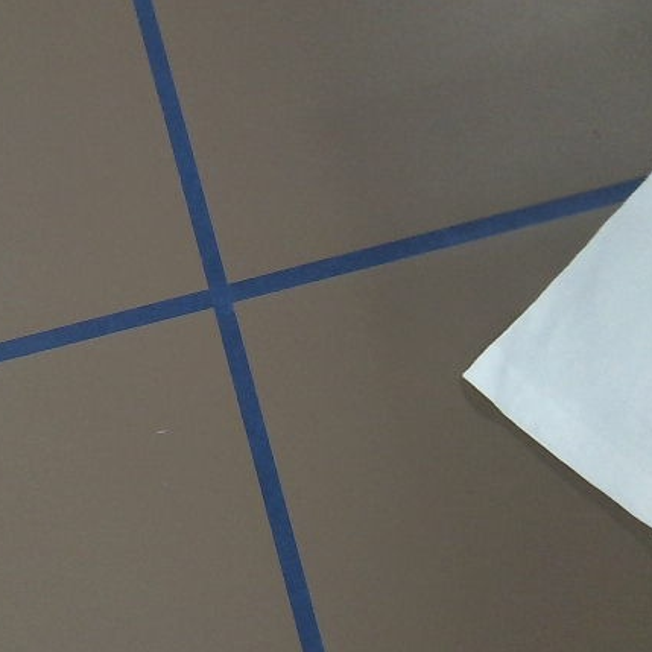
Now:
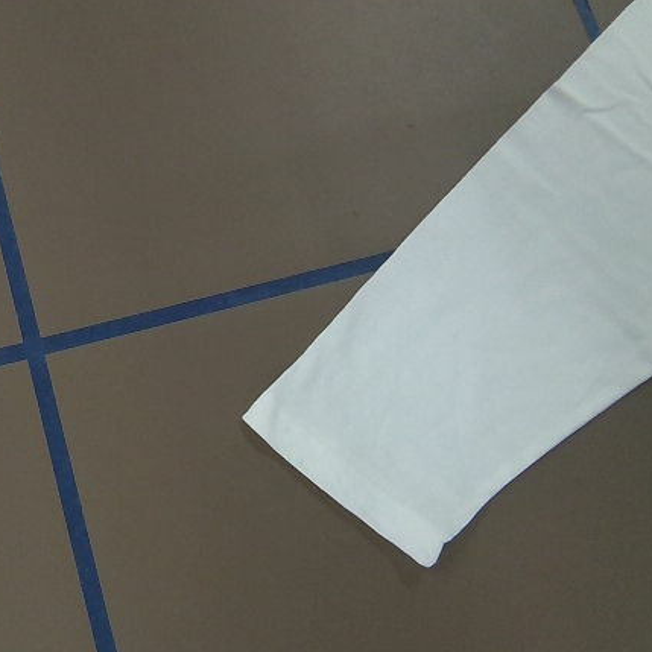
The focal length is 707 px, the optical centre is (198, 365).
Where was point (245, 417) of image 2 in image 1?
[466, 374]
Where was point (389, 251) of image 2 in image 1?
[640, 178]
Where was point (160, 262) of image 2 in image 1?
[362, 196]
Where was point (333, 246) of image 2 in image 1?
[570, 174]
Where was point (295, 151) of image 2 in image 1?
[522, 62]
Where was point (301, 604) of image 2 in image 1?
[536, 593]
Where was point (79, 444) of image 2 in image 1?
[274, 403]
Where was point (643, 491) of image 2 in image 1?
out of view
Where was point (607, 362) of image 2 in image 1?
out of view
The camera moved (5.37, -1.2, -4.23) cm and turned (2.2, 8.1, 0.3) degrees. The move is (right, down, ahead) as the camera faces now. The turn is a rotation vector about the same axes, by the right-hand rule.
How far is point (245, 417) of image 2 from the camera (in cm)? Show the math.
Match in image 1: (466, 374)
Lens distortion: small
Without the rotation = (466, 374) rotated by (-2.2, -8.1, -0.3) degrees = (357, 399)
Shift in x = 357 - 245 = 112 px
Pixels from centre = 357 - 198 = 159 px
Depth = (focal length × move right - pixels from centre × move ahead) / shift = (707 × 5.37 - 159 × (-4.23)) / 112 = (3796.59 - (-672.57)) / 112 = 4469.16 / 112 = 39.9 cm
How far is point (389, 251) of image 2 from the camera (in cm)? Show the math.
Match in image 1: (640, 178)
Lens distortion: small
Without the rotation = (640, 178) rotated by (-2.2, -8.1, -0.3) degrees = (508, 217)
Shift in x = 508 - 389 = 119 px
Pixels from centre = 508 - 198 = 310 px
Depth = (focal length × move right - pixels from centre × move ahead) / shift = (707 × 5.37 - 310 × (-4.23)) / 119 = (3796.59 - (-1311.3)) / 119 = 5107.89 / 119 = 42.9 cm
